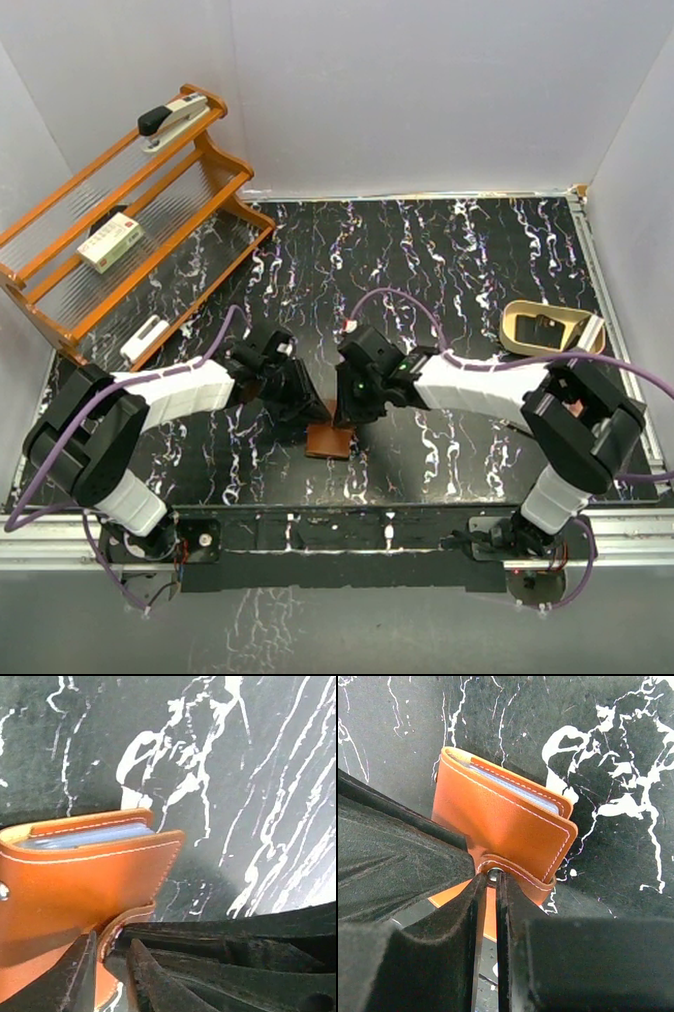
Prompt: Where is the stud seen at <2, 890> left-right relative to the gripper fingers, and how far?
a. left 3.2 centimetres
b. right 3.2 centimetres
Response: a

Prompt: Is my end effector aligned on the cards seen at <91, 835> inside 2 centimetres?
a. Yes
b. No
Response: b

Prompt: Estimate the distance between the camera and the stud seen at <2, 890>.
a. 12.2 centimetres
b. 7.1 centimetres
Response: a

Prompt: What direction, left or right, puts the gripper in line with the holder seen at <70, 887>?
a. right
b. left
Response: b

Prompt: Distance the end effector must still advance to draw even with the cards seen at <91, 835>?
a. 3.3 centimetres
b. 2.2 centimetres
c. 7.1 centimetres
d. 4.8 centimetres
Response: b

